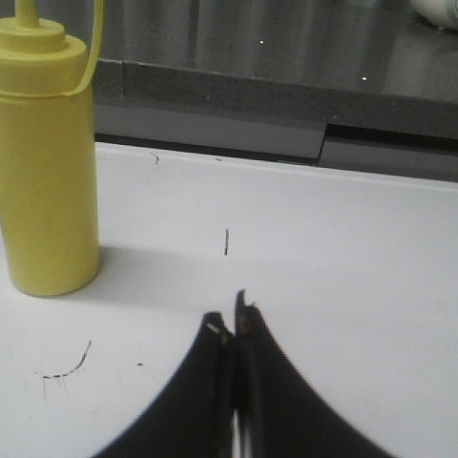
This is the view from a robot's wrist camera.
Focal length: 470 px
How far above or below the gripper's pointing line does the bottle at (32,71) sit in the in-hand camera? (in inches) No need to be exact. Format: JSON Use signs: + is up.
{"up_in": 2}

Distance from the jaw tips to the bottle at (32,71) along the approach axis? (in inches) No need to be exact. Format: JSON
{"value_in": 6}

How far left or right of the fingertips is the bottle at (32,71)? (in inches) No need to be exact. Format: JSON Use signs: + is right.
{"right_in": -4}

